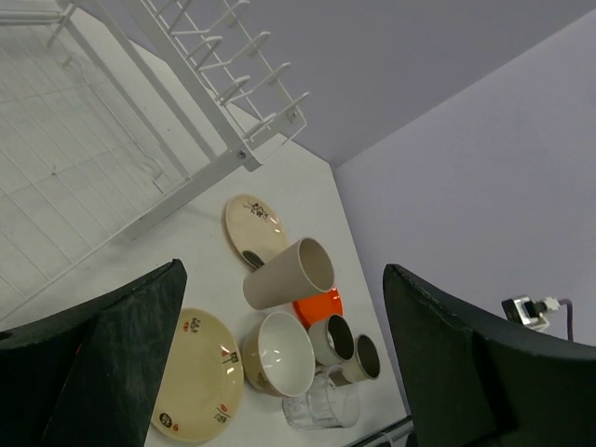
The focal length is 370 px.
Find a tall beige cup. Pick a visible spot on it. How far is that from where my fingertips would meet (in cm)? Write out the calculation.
Where the fingertips would meet: pixel (282, 269), depth ≈ 14.9 cm
Tall beige cup: pixel (299, 274), depth ≈ 51.3 cm
Forward = object depth - fingertip depth = 51.3 - 14.9 = 36.4 cm
Right of the fingertips ≈ 1.0 cm
Down from the fingertips ≈ 5.0 cm
Total distance = √(forward² + right² + down²) = √(36.4² + 1.0² + 5.0²) = 36.8 cm
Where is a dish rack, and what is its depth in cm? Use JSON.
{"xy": [94, 171], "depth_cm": 46.0}
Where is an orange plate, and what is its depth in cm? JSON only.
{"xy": [315, 307], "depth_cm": 70.4}
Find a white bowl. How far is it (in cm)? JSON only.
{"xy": [277, 356], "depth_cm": 56.1}
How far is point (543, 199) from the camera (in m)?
0.779
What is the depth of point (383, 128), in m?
1.011
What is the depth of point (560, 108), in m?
0.795
